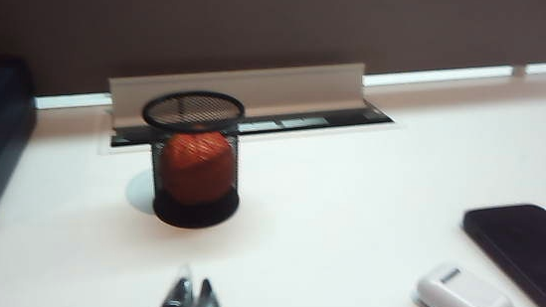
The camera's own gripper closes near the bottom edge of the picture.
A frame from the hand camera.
From the fingertips, the distance to the phone comes to thirty-seven centimetres.
